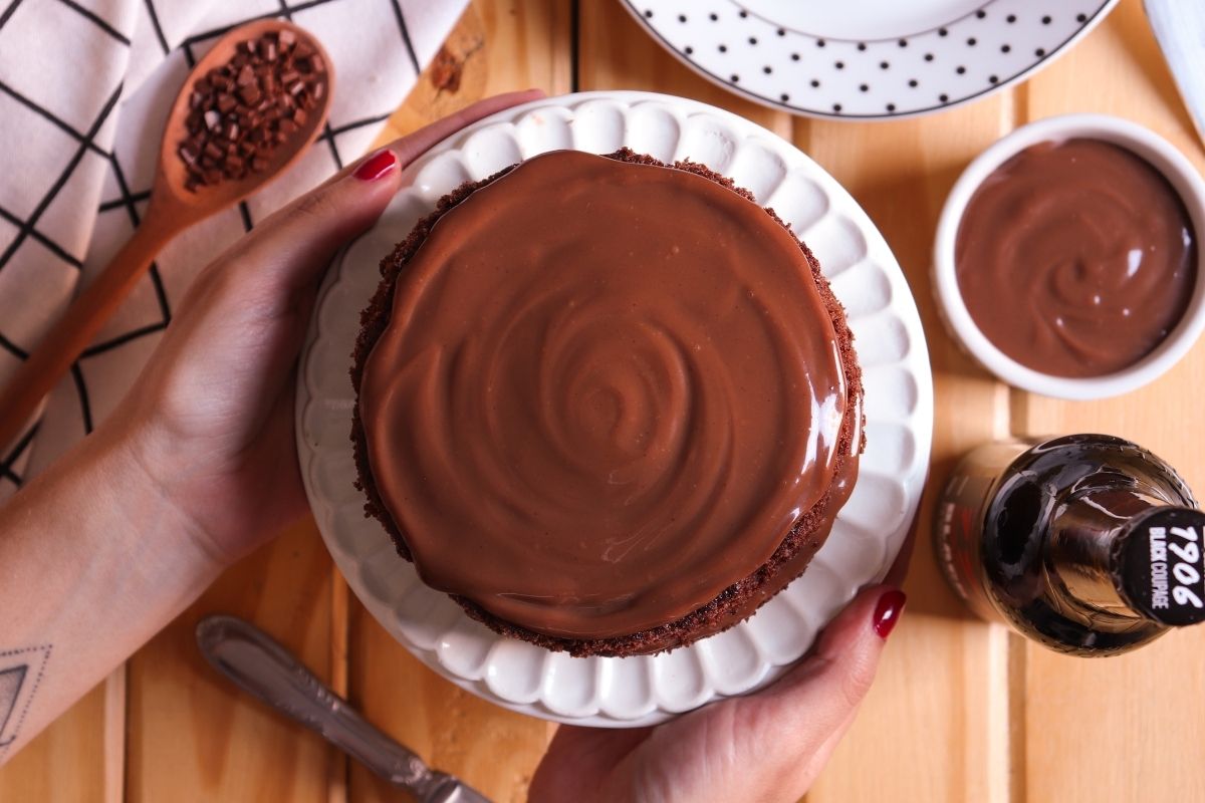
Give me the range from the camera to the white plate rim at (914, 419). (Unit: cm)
Estimated at 49.4 centimeters.
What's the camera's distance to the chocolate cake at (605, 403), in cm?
That's 45.4 centimeters.
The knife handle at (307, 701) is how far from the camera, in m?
The depth is 0.562 meters.
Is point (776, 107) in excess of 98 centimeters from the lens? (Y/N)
N.
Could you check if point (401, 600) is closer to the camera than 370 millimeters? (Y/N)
N.
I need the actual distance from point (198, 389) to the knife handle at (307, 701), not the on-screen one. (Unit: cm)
~12.5 centimeters
